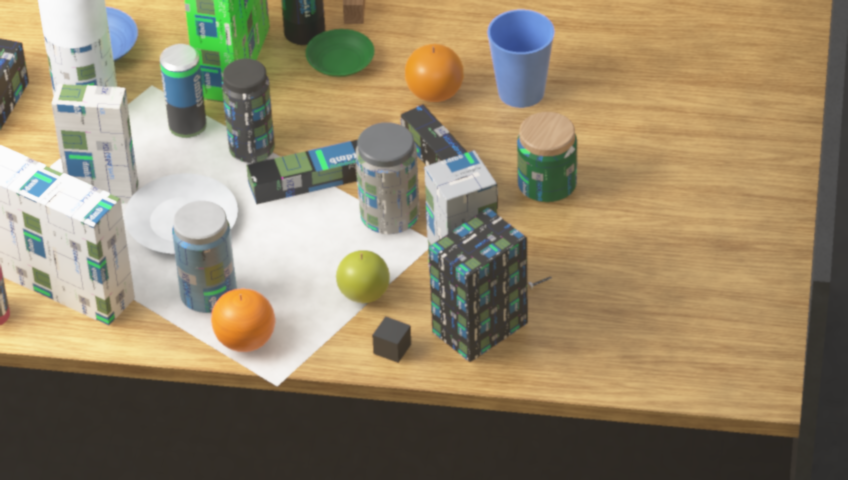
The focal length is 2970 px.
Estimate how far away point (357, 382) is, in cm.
376.4
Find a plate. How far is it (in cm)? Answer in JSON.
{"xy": [165, 202], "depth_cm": 399.5}
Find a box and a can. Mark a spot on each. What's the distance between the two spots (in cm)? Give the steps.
Box: at (96, 137), depth ≈ 391.7 cm
Can: at (183, 91), depth ≈ 401.8 cm
Gap in the image plane ≈ 12.5 cm
Depth gap = 401.8 - 391.7 = 10.1 cm
Total distance = √(gap in the image plane² + depth gap²) = √(12.5² + 10.1²) = 16.1 cm
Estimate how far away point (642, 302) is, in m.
3.847
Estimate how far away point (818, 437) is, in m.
4.769
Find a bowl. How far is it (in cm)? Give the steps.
Position in the image: (340, 52)
Opposite edges: (305, 53), (374, 53)
Apparent span = 374 - 305 = 69 px
Actual span ≈ 9.7 cm
Distance from the camera = focal length × actual span / apparent span = 2970 × 9.7 / 69 = 417.5 cm
